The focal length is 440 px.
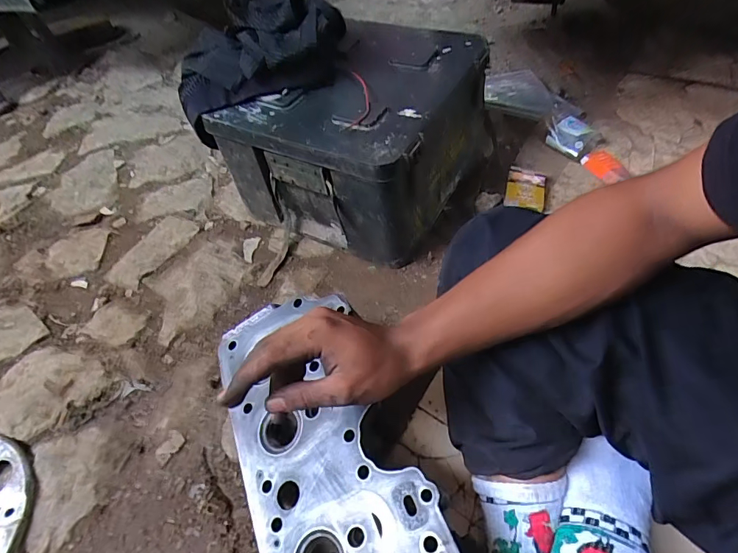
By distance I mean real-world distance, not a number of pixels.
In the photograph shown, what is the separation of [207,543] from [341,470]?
23.2cm

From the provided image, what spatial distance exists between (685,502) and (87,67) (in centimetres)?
172.3

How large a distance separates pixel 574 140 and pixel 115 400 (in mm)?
914

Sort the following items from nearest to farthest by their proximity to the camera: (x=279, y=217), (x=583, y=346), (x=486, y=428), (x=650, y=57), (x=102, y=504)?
(x=583, y=346) → (x=486, y=428) → (x=102, y=504) → (x=279, y=217) → (x=650, y=57)

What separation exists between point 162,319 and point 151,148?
0.542 m

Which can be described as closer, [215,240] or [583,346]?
[583,346]

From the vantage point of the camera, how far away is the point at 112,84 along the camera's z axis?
1.288m

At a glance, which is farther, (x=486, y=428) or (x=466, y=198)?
(x=466, y=198)

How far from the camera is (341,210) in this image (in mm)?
696

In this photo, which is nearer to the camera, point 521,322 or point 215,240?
point 521,322

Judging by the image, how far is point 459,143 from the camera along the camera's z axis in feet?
2.569

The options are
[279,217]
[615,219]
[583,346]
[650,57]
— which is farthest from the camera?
[650,57]

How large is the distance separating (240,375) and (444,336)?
16.5cm

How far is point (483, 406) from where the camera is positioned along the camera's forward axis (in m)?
0.436

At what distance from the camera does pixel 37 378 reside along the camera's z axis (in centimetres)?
65.8

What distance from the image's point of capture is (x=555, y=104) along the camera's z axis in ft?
3.104

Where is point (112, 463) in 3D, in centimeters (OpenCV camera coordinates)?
(-33.6, 24.5, 58.1)

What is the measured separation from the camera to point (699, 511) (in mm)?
385

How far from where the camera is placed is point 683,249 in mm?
348

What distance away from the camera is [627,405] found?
39.1 cm

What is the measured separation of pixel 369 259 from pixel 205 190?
42.5cm

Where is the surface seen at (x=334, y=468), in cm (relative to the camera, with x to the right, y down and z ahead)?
(-3.2, 18.2, 41.4)

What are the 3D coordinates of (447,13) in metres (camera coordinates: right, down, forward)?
(0.225, -0.748, 1.240)
